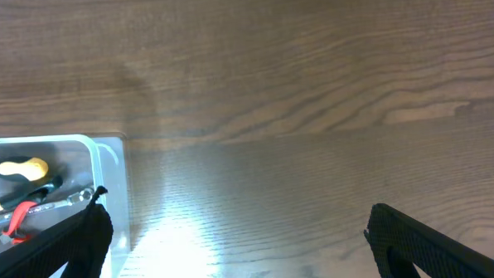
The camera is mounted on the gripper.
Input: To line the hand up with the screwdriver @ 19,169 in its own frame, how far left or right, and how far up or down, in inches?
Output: Left: 10.2 in / down: 4.2 in
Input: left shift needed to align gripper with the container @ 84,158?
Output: Yes
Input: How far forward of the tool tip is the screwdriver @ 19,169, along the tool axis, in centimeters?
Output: 19.3 cm
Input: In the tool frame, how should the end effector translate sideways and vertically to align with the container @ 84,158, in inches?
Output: Left: 7.9 in / down: 4.3 in
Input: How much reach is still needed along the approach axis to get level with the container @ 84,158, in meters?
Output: 0.227 m
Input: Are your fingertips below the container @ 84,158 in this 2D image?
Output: Yes
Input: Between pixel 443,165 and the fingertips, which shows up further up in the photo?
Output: Pixel 443,165
